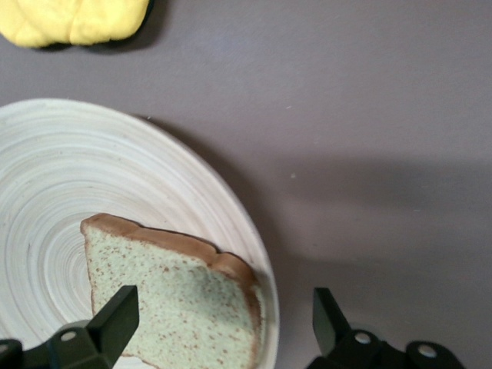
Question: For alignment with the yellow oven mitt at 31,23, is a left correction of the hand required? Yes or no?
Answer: Yes

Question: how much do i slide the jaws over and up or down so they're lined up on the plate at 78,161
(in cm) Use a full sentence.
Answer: Getting the TCP in line with the plate at 78,161 takes 11 cm left and 7 cm up.

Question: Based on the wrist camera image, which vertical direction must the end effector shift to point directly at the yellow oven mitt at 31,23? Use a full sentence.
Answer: Per the wrist feed, pointing the jaws at the yellow oven mitt at 31,23 needs a move up.

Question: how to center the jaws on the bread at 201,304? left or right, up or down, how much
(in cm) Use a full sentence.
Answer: Lining up the fingers on the bread at 201,304 means moving them 2 cm left and 2 cm down.

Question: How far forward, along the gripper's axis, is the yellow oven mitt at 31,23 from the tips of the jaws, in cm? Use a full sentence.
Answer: Measured along the approach axis, the fingertips are short of the yellow oven mitt at 31,23 by 6 cm.

